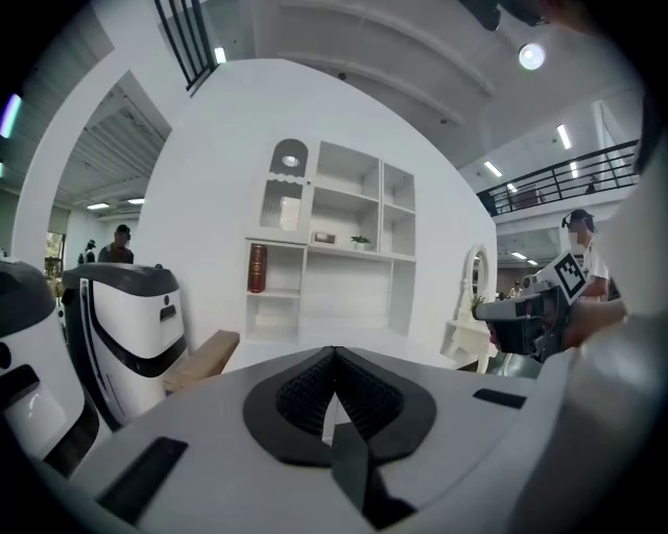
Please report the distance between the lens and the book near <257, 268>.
0.685 m

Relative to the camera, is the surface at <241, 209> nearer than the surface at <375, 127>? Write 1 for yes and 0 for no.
1

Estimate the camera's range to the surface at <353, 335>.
0.974 m

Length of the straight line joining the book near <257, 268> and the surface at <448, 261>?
1.602 m

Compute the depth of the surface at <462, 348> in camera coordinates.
1.147 m

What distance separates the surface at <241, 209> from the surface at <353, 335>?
1.113 m

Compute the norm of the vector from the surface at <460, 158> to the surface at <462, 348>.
4.859 m

